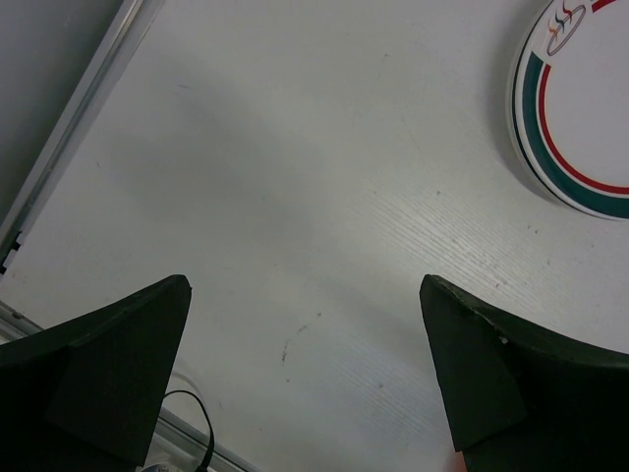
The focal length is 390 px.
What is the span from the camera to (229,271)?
349mm

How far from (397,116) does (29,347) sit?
30.4 cm

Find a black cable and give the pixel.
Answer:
[209,443]

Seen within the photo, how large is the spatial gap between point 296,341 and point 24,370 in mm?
301

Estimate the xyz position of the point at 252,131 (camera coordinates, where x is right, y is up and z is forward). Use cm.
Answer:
(-5.6, 9.4, 32.9)

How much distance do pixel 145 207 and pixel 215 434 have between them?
229mm

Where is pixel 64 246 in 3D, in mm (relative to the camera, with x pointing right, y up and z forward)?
(-233, -5, 350)

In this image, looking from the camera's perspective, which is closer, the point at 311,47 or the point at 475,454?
the point at 475,454

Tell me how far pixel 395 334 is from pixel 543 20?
10.94 inches

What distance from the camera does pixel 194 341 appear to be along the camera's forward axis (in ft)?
1.185

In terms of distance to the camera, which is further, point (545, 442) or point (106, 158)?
point (106, 158)

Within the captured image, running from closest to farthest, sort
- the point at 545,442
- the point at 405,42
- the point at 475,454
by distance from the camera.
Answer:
1. the point at 545,442
2. the point at 475,454
3. the point at 405,42

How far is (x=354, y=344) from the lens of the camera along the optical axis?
0.357m

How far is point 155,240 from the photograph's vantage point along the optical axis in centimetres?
34.7

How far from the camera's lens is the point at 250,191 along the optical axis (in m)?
0.338

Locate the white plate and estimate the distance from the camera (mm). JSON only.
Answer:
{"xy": [579, 118], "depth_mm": 311}

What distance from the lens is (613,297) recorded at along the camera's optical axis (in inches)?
13.46

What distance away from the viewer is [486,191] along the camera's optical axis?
0.332 m

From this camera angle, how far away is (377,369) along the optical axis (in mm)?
360
